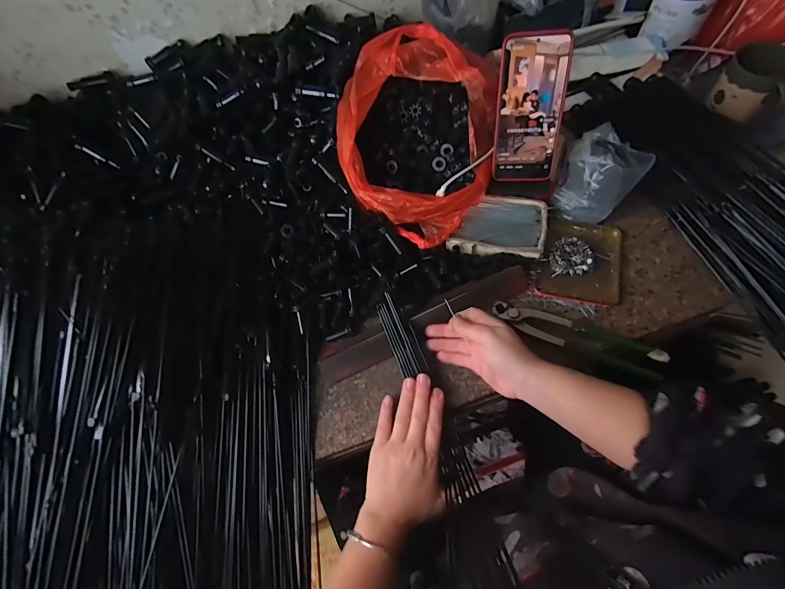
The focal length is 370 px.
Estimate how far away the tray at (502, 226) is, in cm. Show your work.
Edge pixels: (446, 241), (543, 247)
Physical size across the view ≈ 13.5 cm
Apparent size = √((543 − 446)² + (247 − 241)²) = 97 px
Depth = focal length × physical size / apparent size = 370 × 13.5 / 97 = 51.5 cm
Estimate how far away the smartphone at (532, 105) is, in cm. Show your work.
Edge pixels: (539, 31), (525, 181)
Physical size across the view ≈ 18.6 cm
Apparent size = √((539 − 525)² + (181 − 31)²) = 151 px
Depth = focal length × physical size / apparent size = 370 × 18.6 / 151 = 45.6 cm
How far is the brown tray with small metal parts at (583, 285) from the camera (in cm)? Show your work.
Edge pixels: (534, 281), (621, 281)
Physical size across the view ≈ 11.5 cm
Apparent size = 621 − 534 = 87 px
Depth = focal length × physical size / apparent size = 370 × 11.5 / 87 = 48.9 cm
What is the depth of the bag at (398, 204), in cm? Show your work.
Edge pixels: (419, 22), (420, 249)
Physical size across the view ≈ 30.9 cm
Apparent size = √((420 − 419)² + (249 − 22)²) = 227 px
Depth = focal length × physical size / apparent size = 370 × 30.9 / 227 = 50.4 cm
